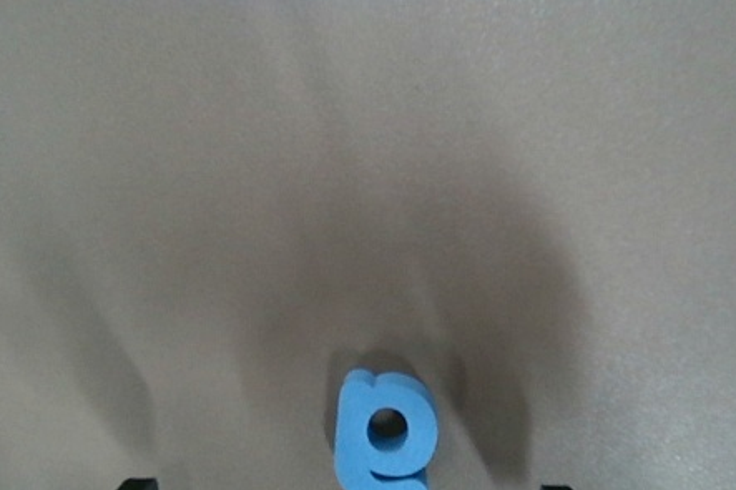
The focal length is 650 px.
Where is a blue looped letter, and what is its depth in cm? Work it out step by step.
Location: (361, 449)
Edge pixels: (334, 439), (437, 439)
Size in the image = 437 - 334 = 103 px
True size ≈ 2.4 cm
Distance = focal length × true size / size in the image = 650 × 2.4 / 103 = 15.1 cm
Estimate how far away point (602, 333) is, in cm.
14.9
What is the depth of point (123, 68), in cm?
14.0
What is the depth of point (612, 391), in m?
0.153
